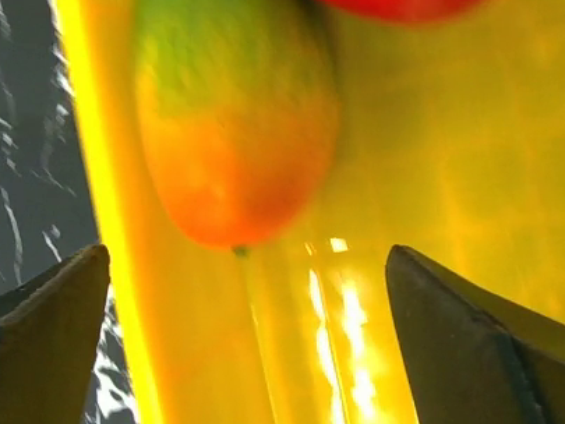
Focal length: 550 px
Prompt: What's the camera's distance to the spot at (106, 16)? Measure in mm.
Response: approx. 174mm

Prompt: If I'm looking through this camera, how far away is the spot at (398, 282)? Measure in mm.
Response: approx. 143mm

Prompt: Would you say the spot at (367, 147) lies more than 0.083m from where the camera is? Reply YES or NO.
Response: YES

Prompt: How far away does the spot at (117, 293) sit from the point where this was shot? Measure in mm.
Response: approx. 174mm

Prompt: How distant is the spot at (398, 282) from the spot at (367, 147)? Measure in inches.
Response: approx. 2.6in

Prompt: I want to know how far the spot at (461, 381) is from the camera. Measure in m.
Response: approx. 0.102m

